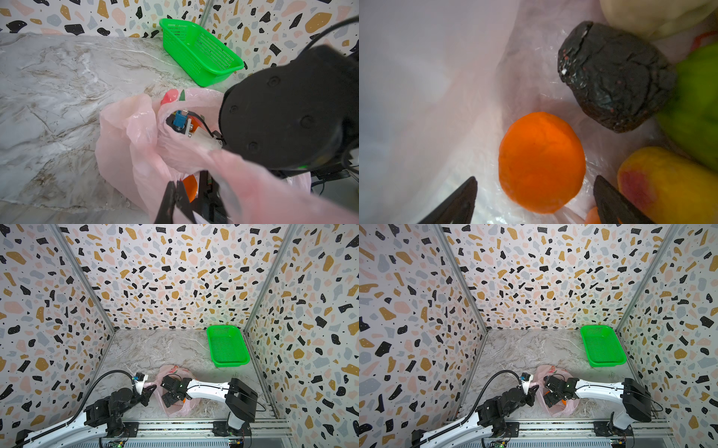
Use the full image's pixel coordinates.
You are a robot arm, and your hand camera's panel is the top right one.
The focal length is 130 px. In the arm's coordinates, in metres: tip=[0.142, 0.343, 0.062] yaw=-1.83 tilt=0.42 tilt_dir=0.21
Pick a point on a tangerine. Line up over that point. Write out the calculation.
Tangerine: pixel (541, 162)
Where the gripper would land: (536, 182)
Gap right in the picture ≈ 0.005 m
Gap up in the picture ≈ 0.018 m
Picture right, in the arm's axes = (cos(yaw), sin(yaw)) = (cos(-1.83), sin(-1.83)) = (-0.256, -0.967)
Picture up, in the arm's axes = (-sin(yaw), cos(yaw)) = (0.967, -0.256)
Move = gap right × picture right + gap up × picture up = 0.005 × (-0.256, -0.967) + 0.018 × (0.967, -0.256) = (0.016, -0.009) m
Target = tip + move = (0.142, 0.343) + (0.016, -0.009) = (0.158, 0.334) m
Distance to move = √(0.016² + (-0.009)²) = 0.018 m
Lined up before the move (within 0.02 m)? 0.018 < 0.02, so yes
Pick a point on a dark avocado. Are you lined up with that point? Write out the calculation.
Dark avocado: pixel (615, 77)
Where the gripper would land: (536, 182)
Gap right in the picture ≈ 0.047 m
Gap up in the picture ≈ 0.070 m
Picture right, in the arm's axes = (cos(yaw), sin(yaw)) = (cos(-1.83), sin(-1.83)) = (-0.256, -0.967)
Picture up, in the arm's axes = (-sin(yaw), cos(yaw)) = (0.967, -0.256)
Move = gap right × picture right + gap up × picture up = 0.047 × (-0.256, -0.967) + 0.070 × (0.967, -0.256) = (0.056, -0.063) m
Target = tip + move = (0.142, 0.343) + (0.056, -0.063) = (0.198, 0.280) m
Distance to move = √(0.056² + (-0.063)²) = 0.084 m
Lined up (within 0.02 m)? 0.084 ≥ 0.02, so no
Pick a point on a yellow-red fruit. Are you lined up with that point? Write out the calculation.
Yellow-red fruit: pixel (670, 186)
Where the gripper would land: (536, 182)
Gap right in the picture ≈ 0.082 m
Gap up in the picture ≈ 0.010 m (as if seen from straight overhead; perspective puts the point's pixel below the landing spot)
Picture right, in the arm's axes = (cos(yaw), sin(yaw)) = (cos(-1.83), sin(-1.83)) = (-0.256, -0.967)
Picture up, in the arm's axes = (-sin(yaw), cos(yaw)) = (0.967, -0.256)
Move = gap right × picture right + gap up × picture up = 0.082 × (-0.256, -0.967) + 0.010 × (0.967, -0.256) = (-0.011, -0.082) m
Target = tip + move = (0.142, 0.343) + (-0.011, -0.082) = (0.131, 0.261) m
Distance to move = √((-0.011)² + (-0.082)²) = 0.083 m
Lined up (within 0.02 m)? 0.083 ≥ 0.02, so no
